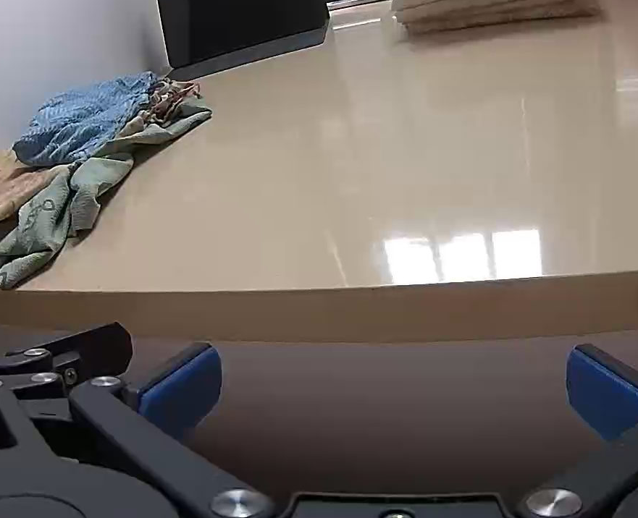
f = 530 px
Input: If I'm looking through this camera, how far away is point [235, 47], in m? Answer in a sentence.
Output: It's roughly 0.862 metres from the lens.
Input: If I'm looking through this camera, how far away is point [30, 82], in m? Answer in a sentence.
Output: It's roughly 0.652 metres from the lens.
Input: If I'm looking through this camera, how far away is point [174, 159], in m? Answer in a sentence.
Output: It's roughly 0.514 metres from the lens.
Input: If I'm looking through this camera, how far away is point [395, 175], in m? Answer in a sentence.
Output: It's roughly 0.368 metres from the lens.
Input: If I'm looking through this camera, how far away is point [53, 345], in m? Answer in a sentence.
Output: It's roughly 0.151 metres from the lens.
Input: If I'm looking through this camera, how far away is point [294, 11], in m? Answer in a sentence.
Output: It's roughly 0.831 metres from the lens.
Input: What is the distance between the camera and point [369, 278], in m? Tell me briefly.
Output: Maybe 0.284 metres.
